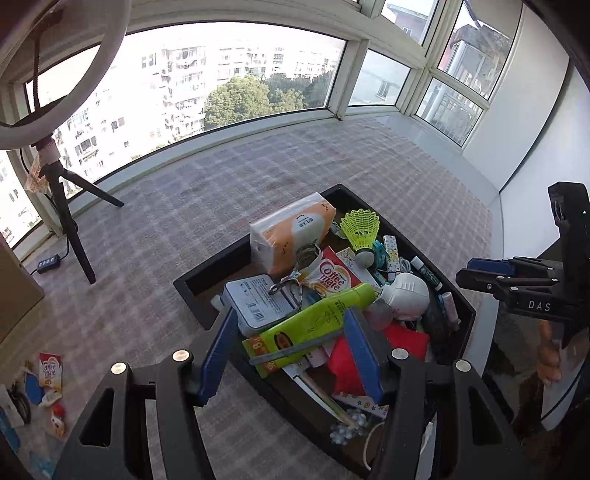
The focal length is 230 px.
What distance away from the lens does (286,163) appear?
18.17 inches

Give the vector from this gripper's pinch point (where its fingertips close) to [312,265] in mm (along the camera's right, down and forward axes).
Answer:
(24, -17, 121)

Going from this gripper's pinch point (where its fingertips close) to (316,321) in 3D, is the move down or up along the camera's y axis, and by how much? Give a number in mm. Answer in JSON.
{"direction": "down", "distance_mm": 38}

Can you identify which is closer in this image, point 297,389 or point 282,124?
point 297,389

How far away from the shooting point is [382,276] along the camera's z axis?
30.9 centimetres

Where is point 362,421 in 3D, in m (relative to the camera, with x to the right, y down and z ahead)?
(0.072, 0.174, 0.174)

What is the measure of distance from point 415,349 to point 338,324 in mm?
92

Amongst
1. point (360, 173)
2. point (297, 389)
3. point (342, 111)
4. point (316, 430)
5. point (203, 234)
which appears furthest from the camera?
point (342, 111)

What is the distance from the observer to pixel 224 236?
0.329 metres

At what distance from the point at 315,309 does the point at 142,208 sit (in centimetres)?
32.9

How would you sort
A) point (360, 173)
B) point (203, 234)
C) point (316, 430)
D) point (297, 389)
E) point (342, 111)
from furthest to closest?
point (342, 111)
point (360, 173)
point (203, 234)
point (297, 389)
point (316, 430)

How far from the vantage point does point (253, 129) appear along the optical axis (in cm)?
49.9

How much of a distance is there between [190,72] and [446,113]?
128.3 cm

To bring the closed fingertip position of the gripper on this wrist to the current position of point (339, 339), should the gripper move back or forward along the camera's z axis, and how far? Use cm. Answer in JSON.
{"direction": "forward", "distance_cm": 9.0}

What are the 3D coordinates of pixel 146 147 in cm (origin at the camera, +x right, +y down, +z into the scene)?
(-30.6, -21.5, 37.0)

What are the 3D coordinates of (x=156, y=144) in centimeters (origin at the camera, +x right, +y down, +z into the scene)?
(-29.0, -22.5, 38.4)

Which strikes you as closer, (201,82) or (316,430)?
(316,430)

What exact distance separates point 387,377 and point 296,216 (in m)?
0.213

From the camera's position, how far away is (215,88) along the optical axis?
0.383 meters

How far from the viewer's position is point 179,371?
63 millimetres

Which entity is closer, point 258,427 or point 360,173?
point 258,427

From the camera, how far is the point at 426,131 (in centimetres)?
93.5

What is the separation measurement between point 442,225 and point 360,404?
0.456m

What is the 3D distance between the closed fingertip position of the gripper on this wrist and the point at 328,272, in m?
0.130

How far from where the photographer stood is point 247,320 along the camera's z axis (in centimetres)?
21.4

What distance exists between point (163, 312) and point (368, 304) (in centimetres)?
24.6

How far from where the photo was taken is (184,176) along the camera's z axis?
0.386m
